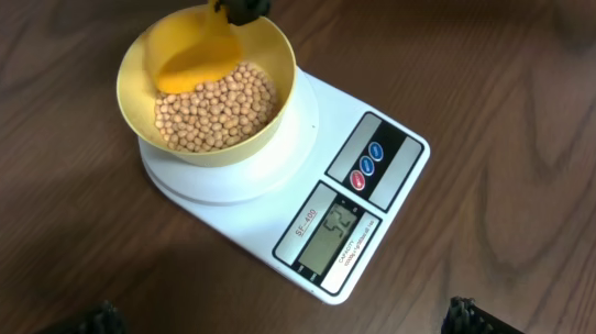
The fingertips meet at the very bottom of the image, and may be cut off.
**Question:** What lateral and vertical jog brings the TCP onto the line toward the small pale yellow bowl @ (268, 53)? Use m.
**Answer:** left by 0.012 metres; up by 0.053 metres

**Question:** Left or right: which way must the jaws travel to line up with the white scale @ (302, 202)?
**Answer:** right

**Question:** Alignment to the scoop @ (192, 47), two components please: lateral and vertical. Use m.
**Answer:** left by 0.067 metres; up by 0.057 metres

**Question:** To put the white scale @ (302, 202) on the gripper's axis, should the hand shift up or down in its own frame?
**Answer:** down

